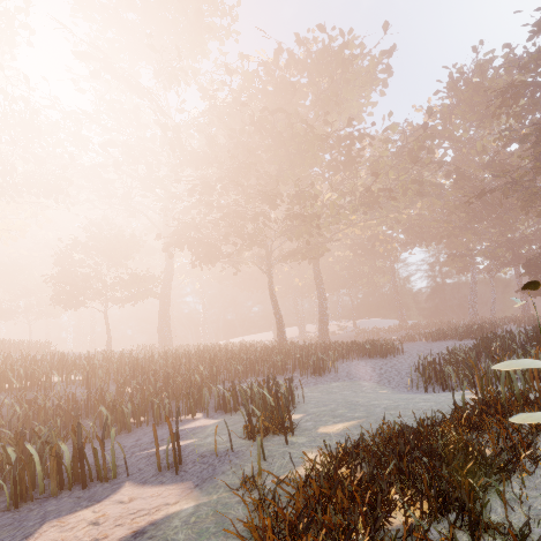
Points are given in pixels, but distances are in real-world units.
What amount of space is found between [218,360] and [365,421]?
53.2 feet

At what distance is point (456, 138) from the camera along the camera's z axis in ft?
161

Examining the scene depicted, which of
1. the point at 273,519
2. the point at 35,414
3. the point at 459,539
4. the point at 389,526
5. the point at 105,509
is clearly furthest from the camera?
the point at 35,414

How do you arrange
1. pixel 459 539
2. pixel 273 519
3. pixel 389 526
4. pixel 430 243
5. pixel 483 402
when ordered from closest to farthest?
pixel 459 539 → pixel 389 526 → pixel 273 519 → pixel 483 402 → pixel 430 243

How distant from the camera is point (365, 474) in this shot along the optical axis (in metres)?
4.32

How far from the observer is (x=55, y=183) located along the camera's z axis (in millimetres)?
29568

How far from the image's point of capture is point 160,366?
21081mm

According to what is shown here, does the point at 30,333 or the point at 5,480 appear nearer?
the point at 5,480

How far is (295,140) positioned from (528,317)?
33.2 meters

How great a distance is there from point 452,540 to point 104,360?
23495mm

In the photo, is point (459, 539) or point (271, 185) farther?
point (271, 185)

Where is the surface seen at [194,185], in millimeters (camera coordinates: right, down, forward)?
(-5725, -6434, 30118)

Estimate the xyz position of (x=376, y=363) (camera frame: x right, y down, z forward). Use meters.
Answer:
(6.86, 6.02, 22.61)

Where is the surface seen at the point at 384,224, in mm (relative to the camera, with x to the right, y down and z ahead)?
(15373, -5908, 48819)

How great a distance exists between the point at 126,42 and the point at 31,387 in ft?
127

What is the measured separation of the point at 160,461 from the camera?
7.75m

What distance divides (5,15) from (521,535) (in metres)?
40.7

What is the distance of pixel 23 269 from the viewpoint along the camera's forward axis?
2055 inches

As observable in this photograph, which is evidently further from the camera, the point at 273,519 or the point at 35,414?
the point at 35,414

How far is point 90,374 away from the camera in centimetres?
1901

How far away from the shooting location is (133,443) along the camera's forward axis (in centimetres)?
1009

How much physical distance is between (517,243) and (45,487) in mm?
53430

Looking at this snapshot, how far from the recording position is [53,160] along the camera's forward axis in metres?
33.9
